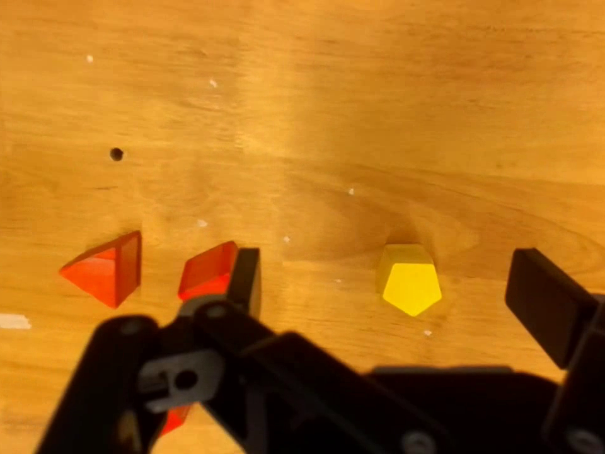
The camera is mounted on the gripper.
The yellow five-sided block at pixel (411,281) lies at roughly 30.6 cm from the camera.
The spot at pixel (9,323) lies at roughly 37.1 cm from the camera.
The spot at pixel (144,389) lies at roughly 9.6 cm from the camera.
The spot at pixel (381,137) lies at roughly 32.4 cm from the camera.
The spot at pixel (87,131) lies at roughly 33.1 cm from the camera.
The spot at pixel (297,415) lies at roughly 8.4 cm from the camera.
